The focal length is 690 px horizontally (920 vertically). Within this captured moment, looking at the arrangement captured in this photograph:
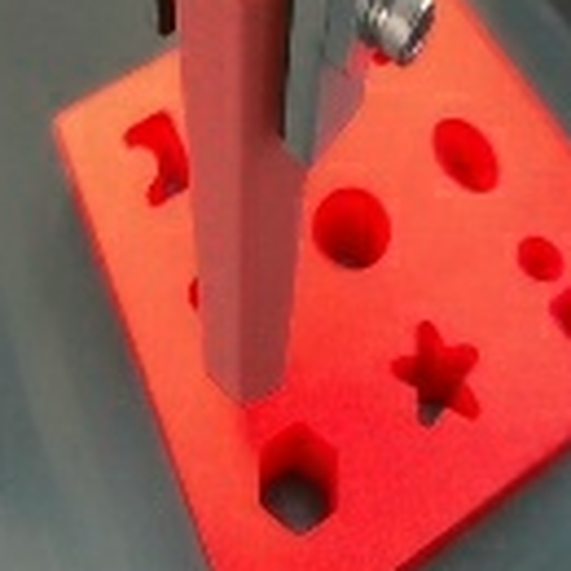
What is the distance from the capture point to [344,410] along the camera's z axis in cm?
30.0

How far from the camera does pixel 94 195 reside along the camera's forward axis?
1.098 ft

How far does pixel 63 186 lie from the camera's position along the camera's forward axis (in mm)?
394

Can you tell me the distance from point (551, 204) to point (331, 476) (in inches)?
5.69

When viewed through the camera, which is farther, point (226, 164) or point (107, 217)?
point (107, 217)

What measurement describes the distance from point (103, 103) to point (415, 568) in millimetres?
230

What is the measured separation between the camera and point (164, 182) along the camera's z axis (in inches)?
14.80

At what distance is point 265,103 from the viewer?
134mm

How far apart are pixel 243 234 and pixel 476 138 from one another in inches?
9.07

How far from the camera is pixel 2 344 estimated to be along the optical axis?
0.357 metres

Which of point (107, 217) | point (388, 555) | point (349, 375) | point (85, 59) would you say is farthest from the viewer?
point (85, 59)

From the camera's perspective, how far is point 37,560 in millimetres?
320

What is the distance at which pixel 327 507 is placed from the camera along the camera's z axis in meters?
0.328

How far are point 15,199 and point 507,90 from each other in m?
0.280

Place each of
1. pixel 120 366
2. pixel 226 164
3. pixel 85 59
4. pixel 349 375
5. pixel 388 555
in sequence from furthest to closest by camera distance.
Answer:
pixel 85 59 > pixel 120 366 > pixel 349 375 > pixel 388 555 > pixel 226 164

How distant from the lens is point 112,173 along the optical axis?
0.340 metres

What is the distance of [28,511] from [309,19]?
0.275 meters

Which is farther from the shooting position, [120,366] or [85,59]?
[85,59]

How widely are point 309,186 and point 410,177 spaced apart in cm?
5.0

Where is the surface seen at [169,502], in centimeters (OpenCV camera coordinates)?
(-5.6, 7.8, 33.2)

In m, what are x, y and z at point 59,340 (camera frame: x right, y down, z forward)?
(-0.121, 0.022, 0.359)

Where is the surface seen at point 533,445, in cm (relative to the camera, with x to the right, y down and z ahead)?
(10.1, 4.9, 29.9)

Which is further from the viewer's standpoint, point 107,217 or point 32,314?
point 32,314
